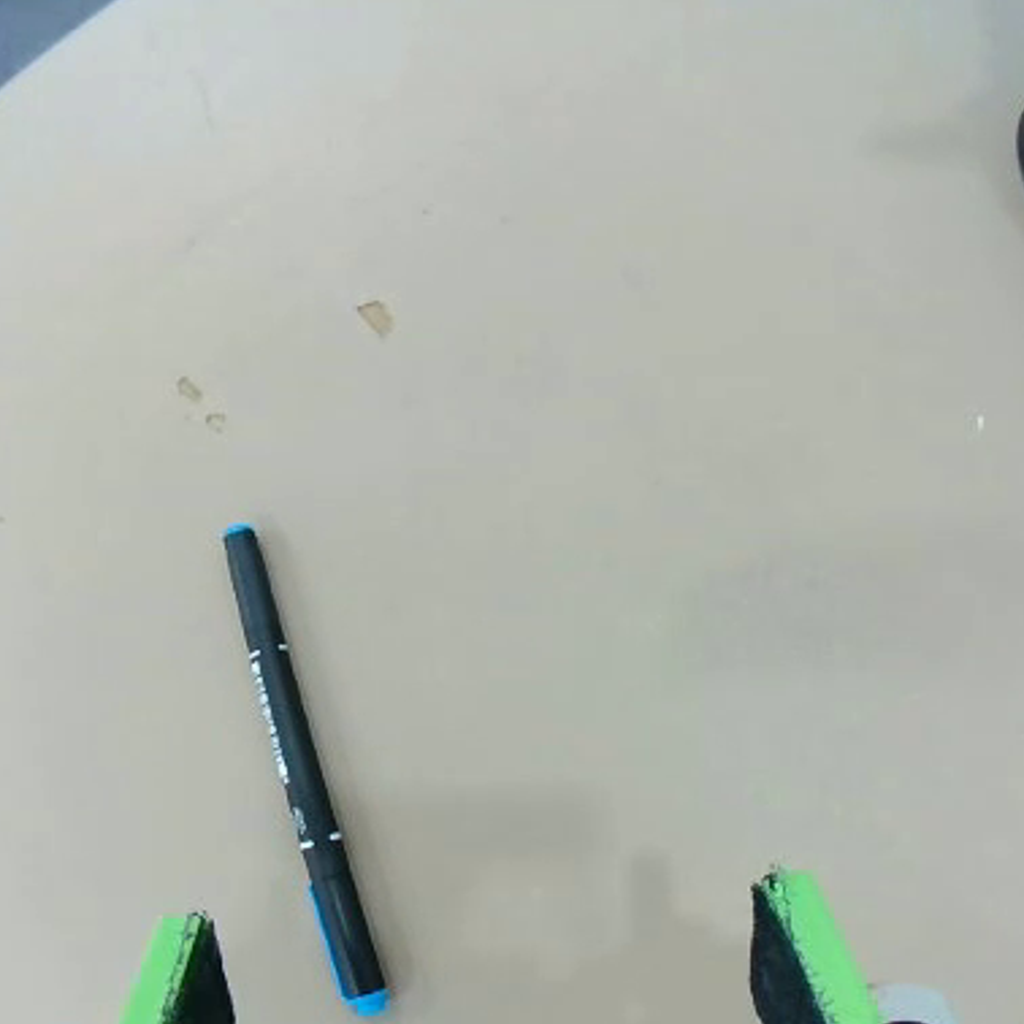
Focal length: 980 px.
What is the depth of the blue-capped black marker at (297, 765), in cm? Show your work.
Actual size ≈ 13.0 cm
Edge pixels: (230, 529), (369, 1014)
Apparent size = √((369 - 230)² + (1014 - 529)²) = 505 px
Distance = focal length · actual size / apparent size = 980 · 13.0 / 505 = 25.2 cm
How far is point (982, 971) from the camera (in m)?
0.218
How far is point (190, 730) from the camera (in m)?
0.259
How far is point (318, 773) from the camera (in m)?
0.245
